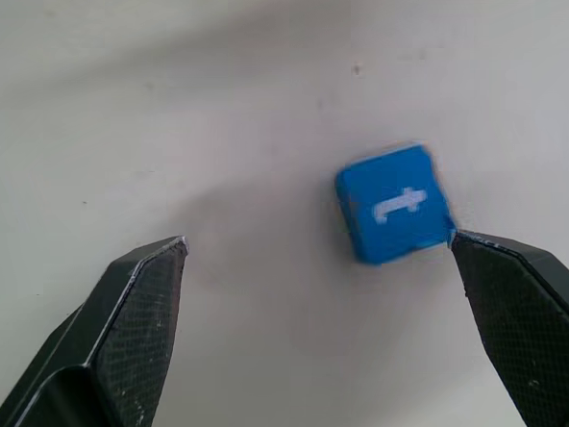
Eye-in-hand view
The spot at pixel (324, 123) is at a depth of 121 mm.
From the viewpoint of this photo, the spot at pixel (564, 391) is 61 mm away.
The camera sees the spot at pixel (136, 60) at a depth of 114 mm.
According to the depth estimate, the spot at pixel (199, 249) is 113 mm from the camera.
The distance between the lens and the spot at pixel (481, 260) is 86 mm.
